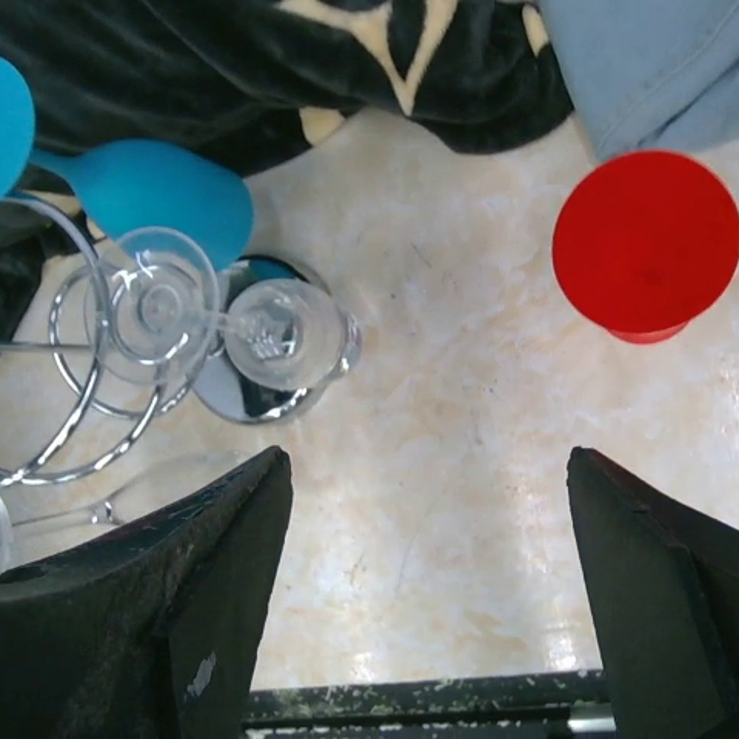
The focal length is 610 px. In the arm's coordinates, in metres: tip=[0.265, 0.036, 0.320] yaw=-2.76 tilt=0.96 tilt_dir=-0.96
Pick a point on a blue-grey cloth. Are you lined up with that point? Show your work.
Blue-grey cloth: at (688, 76)
Going straight down, the gripper lands at: (562, 423)
Error right in the image ~ 0.085 m
Error up in the image ~ 0.223 m
Image right, in the arm's axes = (cos(yaw), sin(yaw)) = (cos(-2.76), sin(-2.76)) = (-0.928, -0.372)
Image up, in the arm's axes = (-sin(yaw), cos(yaw)) = (0.372, -0.928)
Move = error right * image right + error up * image up = 0.085 * (-0.928, -0.372) + 0.223 * (0.372, -0.928) = (0.004, -0.239) m
Target = tip + move = (0.265, 0.036) + (0.004, -0.239) = (0.269, -0.203) m
Length of the move = sqrt(0.004**2 + (-0.239)**2) = 0.239 m
Lined up (within 0.02 m)? 0.239 >= 0.02, so no
